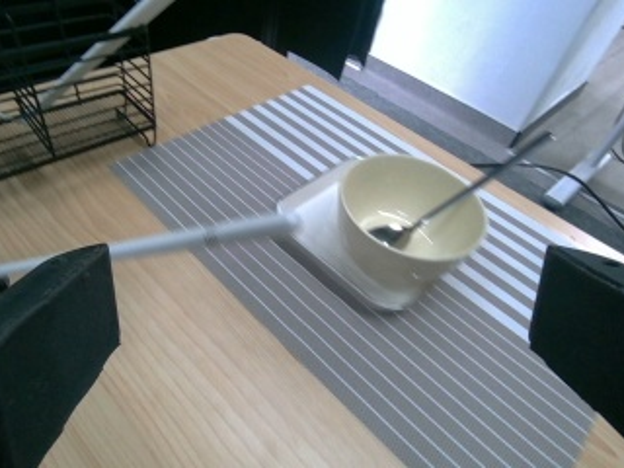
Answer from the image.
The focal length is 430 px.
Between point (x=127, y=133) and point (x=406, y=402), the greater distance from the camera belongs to point (x=127, y=133).
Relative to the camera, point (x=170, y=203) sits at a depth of 0.39 metres.
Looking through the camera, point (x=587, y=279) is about 0.07 metres away.
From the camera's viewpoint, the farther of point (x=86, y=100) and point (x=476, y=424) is point (x=86, y=100).
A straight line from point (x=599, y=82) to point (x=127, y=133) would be 2.68 metres long.
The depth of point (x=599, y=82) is 2.35 metres.
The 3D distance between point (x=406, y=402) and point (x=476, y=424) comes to 0.05 metres.
